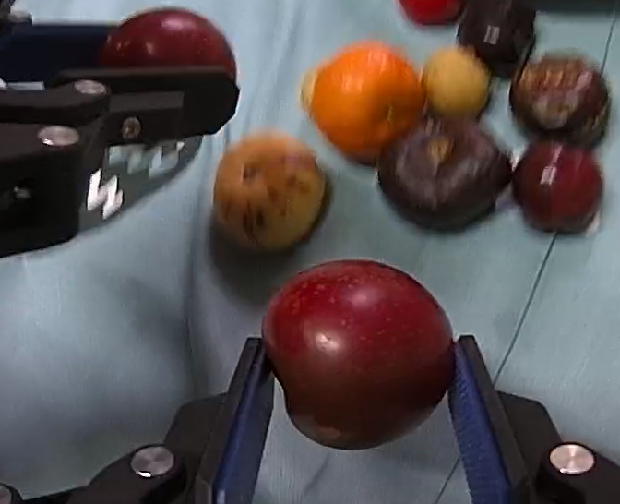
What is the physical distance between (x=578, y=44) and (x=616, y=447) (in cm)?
16.5

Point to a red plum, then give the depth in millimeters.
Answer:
(359,351), 103 millimeters

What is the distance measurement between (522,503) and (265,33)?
27.6cm

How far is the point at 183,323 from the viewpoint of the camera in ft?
0.734

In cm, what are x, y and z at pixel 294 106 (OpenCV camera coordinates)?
(-0.8, -6.7, 25.7)

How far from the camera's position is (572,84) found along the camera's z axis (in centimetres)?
18.6

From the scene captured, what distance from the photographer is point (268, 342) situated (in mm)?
115

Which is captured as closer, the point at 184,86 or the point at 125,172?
the point at 184,86

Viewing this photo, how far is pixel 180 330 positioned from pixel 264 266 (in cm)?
4.3

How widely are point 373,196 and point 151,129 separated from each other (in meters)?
0.114

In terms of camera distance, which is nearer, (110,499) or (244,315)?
(110,499)

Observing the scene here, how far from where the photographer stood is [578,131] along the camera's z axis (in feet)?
0.602

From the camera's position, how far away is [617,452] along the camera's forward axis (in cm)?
14.5

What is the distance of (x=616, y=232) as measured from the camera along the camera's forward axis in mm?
176

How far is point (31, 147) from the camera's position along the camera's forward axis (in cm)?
7.9

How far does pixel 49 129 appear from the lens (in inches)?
3.38

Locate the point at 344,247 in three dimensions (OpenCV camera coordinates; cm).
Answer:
(1.3, -0.2, 21.4)

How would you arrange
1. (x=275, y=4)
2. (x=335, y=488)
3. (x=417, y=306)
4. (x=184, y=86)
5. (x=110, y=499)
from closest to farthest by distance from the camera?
(x=110, y=499) < (x=417, y=306) < (x=184, y=86) < (x=335, y=488) < (x=275, y=4)
